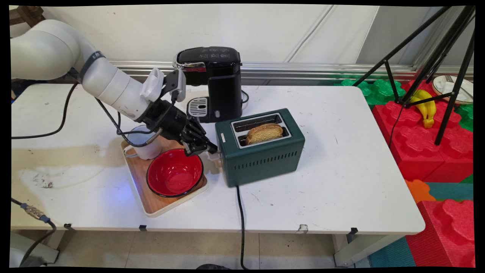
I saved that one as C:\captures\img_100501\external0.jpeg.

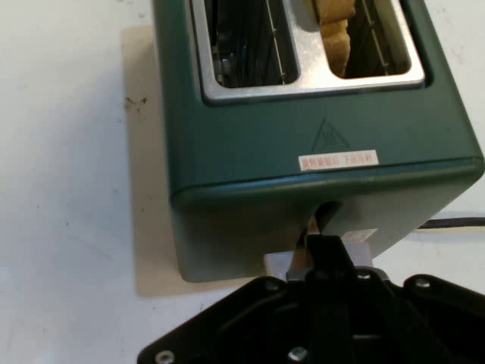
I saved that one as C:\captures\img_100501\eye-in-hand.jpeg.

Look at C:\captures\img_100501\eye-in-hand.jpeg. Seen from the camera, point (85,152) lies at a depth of 35 cm.
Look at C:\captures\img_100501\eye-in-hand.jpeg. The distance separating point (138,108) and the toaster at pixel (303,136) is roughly 22 cm.
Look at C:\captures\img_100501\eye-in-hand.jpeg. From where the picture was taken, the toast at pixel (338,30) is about 20 cm away.
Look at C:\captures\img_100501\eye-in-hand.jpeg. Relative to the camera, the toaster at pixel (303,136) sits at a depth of 18 cm.
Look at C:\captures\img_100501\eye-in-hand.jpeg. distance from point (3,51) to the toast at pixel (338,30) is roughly 30 cm
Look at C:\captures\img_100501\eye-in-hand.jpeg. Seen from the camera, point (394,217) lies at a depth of 22 cm.
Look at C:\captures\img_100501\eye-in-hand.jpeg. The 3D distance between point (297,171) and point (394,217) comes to 7 cm.
